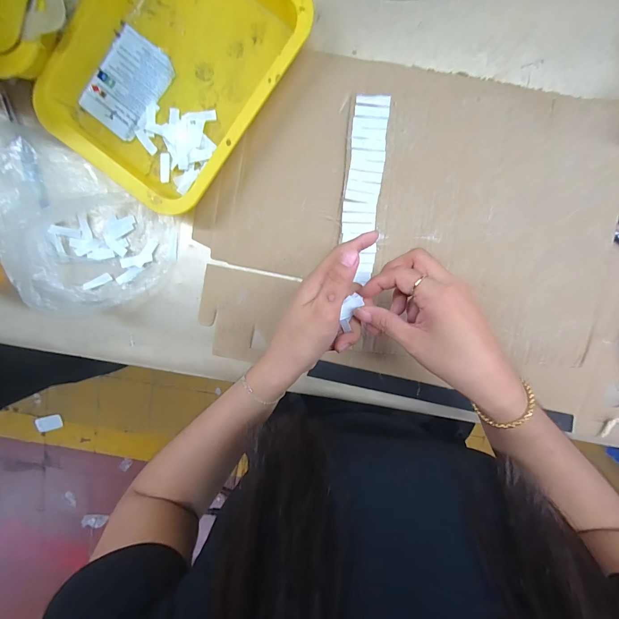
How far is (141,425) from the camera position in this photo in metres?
1.205

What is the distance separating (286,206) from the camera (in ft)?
1.217

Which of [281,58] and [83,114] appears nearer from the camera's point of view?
[281,58]

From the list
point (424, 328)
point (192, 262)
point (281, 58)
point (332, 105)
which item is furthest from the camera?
point (192, 262)

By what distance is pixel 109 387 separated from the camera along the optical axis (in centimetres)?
120.3

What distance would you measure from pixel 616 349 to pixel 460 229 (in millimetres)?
224

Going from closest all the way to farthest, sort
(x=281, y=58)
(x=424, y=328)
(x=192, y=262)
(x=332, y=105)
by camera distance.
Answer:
(x=424, y=328)
(x=281, y=58)
(x=332, y=105)
(x=192, y=262)

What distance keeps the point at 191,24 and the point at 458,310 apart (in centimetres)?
39.8

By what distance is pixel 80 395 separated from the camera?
1220 mm

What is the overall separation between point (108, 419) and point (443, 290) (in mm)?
1355

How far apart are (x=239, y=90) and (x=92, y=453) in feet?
4.602

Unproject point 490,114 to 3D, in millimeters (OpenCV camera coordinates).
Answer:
(189, -204, 343)

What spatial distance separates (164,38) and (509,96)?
371mm

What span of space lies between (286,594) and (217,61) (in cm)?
45.5

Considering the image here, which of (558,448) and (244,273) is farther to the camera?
(244,273)

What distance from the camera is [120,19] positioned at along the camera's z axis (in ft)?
1.139

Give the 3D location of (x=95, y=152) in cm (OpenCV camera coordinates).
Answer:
(-21.7, -15.9, 33.4)

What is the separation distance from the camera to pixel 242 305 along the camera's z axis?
394 millimetres

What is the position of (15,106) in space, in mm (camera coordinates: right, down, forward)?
(-333, -230, 372)

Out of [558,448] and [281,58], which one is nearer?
[558,448]

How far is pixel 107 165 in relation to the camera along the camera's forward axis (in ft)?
1.092

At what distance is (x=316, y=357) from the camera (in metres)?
0.271

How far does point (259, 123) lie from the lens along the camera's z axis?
360mm
